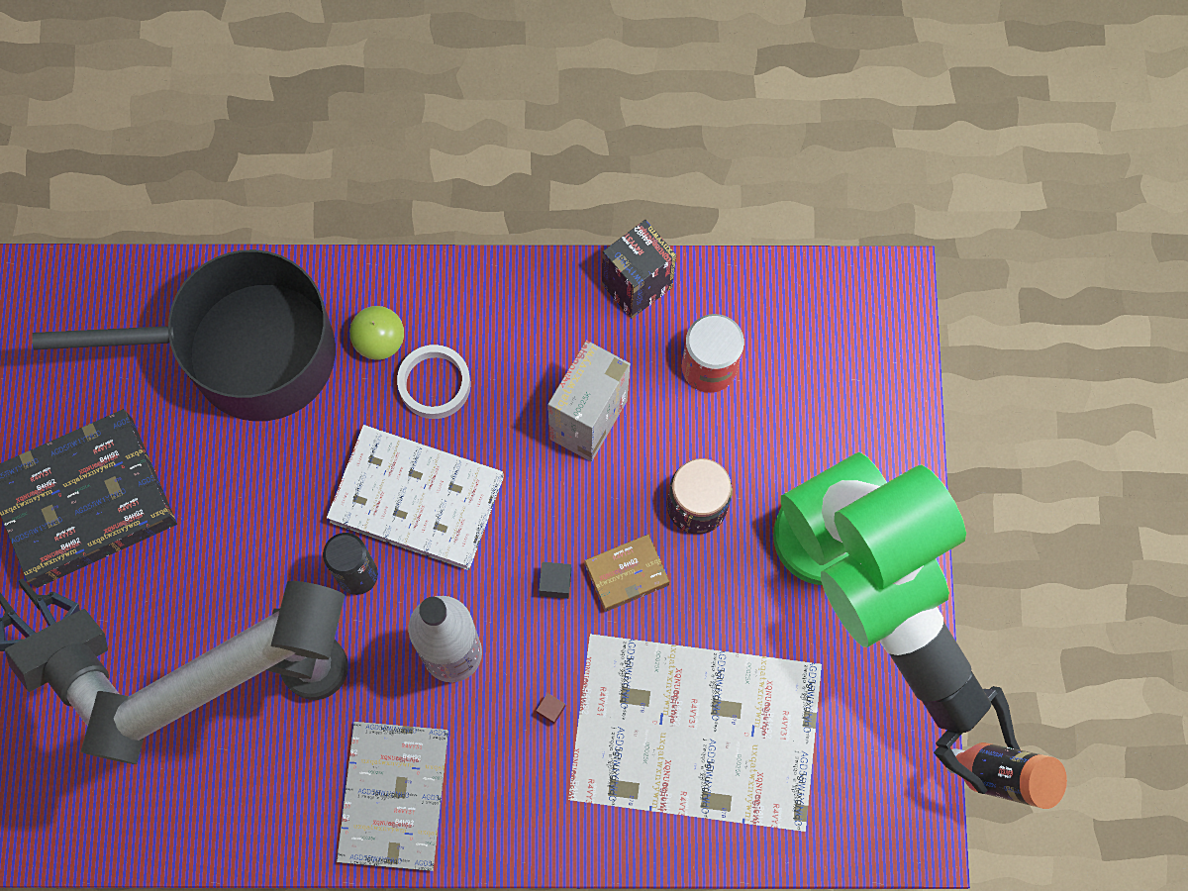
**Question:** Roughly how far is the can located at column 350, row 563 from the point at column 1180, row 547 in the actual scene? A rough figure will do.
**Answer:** approx 5 feet

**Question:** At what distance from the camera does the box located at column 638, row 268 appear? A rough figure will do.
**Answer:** The camera is 7 feet from the box located at column 638, row 268.

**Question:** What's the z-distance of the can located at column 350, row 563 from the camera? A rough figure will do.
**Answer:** I'd say 7 feet.

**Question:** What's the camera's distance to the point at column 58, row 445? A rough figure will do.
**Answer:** It's 7 feet away.

